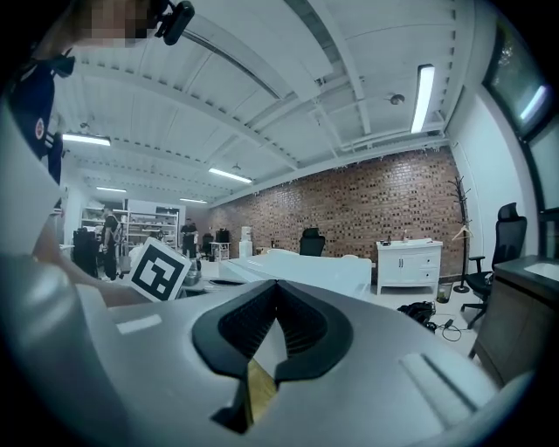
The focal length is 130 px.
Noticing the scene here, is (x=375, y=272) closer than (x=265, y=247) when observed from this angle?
Yes

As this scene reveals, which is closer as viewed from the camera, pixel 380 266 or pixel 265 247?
pixel 380 266

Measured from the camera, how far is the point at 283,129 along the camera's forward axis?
216.2 cm

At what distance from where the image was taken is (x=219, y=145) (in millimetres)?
2452

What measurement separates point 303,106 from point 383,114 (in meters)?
1.368

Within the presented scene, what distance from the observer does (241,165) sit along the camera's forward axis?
3.378m

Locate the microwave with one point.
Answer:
[301,266]

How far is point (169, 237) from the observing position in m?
4.160

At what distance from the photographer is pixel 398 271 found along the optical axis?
1.669 m

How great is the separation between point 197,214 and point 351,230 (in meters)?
5.412

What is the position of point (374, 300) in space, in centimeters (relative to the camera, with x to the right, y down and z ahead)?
(146.9, 125.5, 161.5)

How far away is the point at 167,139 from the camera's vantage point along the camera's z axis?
1.911 meters

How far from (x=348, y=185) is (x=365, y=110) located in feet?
4.748

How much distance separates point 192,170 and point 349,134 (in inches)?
162.16

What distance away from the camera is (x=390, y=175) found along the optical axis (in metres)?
2.000

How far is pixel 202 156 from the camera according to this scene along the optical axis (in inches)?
109.12

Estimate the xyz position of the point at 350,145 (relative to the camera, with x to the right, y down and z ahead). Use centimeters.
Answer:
(134.2, -143.4, 214.0)

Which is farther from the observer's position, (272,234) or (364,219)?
(272,234)
